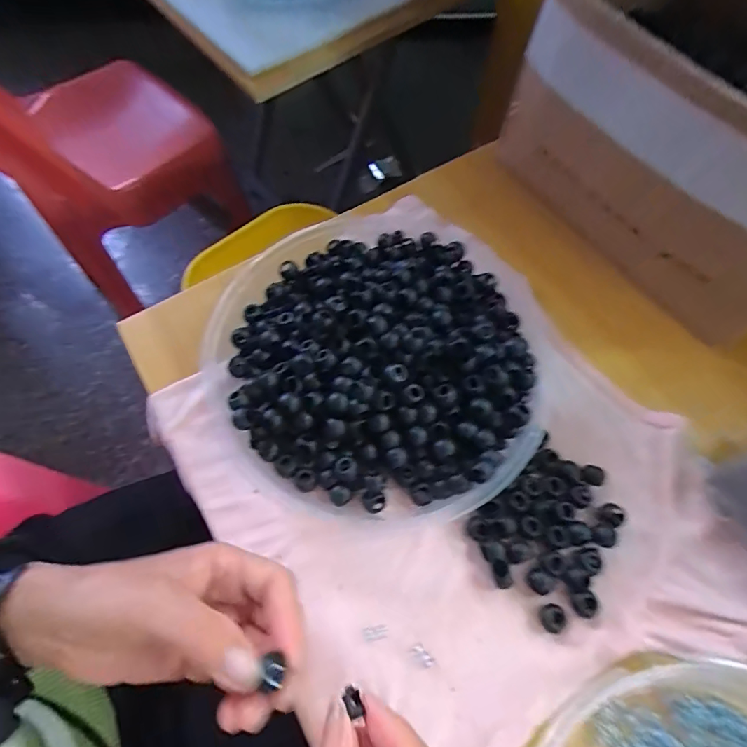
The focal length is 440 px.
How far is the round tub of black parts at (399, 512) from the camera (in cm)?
30.6
